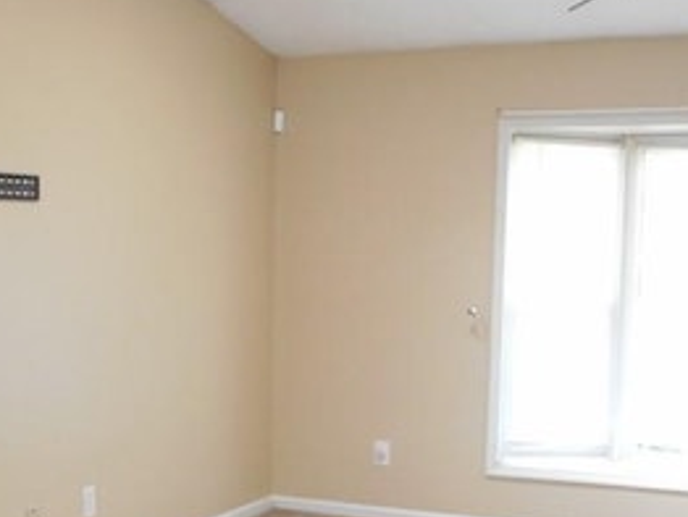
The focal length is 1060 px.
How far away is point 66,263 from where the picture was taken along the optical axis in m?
4.00

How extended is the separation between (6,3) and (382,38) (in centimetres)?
201

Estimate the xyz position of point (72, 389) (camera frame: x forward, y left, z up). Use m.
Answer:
(4.03, 1.05, -0.51)

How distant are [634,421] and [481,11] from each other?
2.10 m

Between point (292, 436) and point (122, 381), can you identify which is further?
point (292, 436)

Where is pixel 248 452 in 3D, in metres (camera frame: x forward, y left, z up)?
(5.35, 0.49, -0.99)

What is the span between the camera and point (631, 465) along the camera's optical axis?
206 inches

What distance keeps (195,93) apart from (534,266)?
1849mm

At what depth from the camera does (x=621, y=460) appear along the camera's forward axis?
5.25m

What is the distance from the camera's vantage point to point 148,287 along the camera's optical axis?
451 centimetres

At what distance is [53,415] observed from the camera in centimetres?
393

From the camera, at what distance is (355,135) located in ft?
17.8

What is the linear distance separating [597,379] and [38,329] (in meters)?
2.82

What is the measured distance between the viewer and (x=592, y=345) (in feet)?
17.5

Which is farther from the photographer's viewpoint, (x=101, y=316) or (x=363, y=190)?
(x=363, y=190)

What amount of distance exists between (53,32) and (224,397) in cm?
197

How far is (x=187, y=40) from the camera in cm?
479

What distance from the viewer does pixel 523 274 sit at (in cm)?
533

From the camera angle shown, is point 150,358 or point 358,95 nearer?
point 150,358

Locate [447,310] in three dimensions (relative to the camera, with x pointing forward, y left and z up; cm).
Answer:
(524, -50, -26)

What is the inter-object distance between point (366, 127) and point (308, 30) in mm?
561
